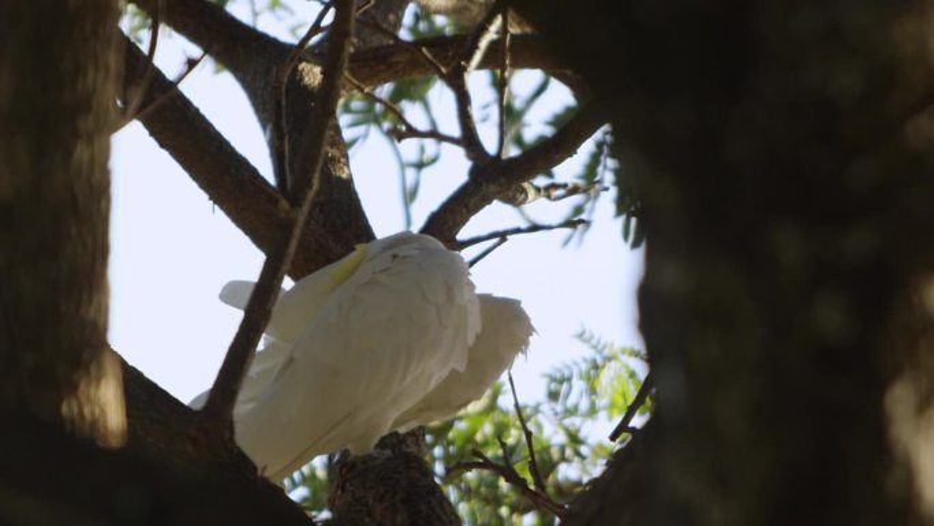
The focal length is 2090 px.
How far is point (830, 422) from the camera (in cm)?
112.2
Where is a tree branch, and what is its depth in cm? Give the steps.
Location: (227, 172)
Opposite edges: (126, 71), (322, 265)
Span in the image = √((322 − 126)² + (265 − 71)²) = 276 px
Actual span ≈ 28.1 cm
Depth = focal length × actual span / span in the image = 2090 × 28.1 / 276 = 212.8 cm
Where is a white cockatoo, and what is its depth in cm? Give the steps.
Location: (369, 353)
Opposite edges: (191, 405), (516, 301)
Span in the image = √((516 − 191)² + (405 − 301)²) = 341 px
Actual span ≈ 34.1 cm
Depth = focal length × actual span / span in the image = 2090 × 34.1 / 341 = 209.0 cm
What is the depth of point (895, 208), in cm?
112.0
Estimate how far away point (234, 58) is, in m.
2.36
